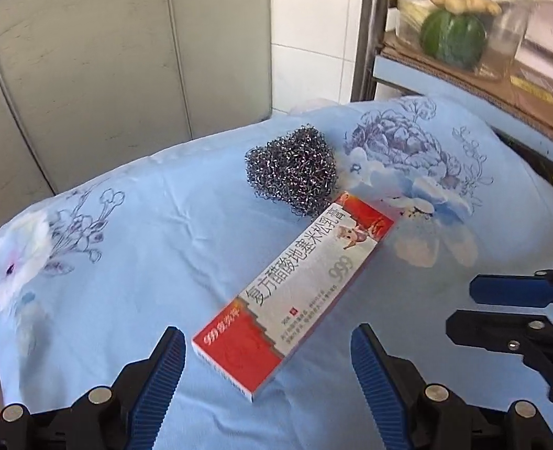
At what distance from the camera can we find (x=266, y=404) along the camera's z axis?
0.15 meters

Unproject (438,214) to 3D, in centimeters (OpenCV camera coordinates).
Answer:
(13.2, -1.1, 23.9)

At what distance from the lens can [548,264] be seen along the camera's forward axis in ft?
0.68

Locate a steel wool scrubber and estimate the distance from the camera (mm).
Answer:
[292, 169], 214 mm

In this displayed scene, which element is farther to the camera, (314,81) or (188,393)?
(314,81)

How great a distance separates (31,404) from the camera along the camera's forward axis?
12.4 centimetres

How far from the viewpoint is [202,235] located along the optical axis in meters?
0.22

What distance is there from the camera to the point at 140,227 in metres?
0.22

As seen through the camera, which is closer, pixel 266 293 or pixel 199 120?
pixel 266 293

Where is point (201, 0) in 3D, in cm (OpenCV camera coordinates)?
(-17.9, -55.5, 63.7)

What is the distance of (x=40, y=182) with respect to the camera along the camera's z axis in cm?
51.8

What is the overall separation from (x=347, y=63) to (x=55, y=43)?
0.77 meters

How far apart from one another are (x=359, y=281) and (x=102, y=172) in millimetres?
657

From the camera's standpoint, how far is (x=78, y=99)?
1.697ft

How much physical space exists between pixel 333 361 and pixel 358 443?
0.159 ft

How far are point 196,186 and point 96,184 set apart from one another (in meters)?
0.09

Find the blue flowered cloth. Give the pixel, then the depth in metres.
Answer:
(168, 271), 0.198 metres

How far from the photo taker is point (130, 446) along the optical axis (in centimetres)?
5.7

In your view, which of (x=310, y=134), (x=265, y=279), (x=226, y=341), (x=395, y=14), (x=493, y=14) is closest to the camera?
(x=226, y=341)

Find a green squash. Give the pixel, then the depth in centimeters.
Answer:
[454,35], 33.6 centimeters
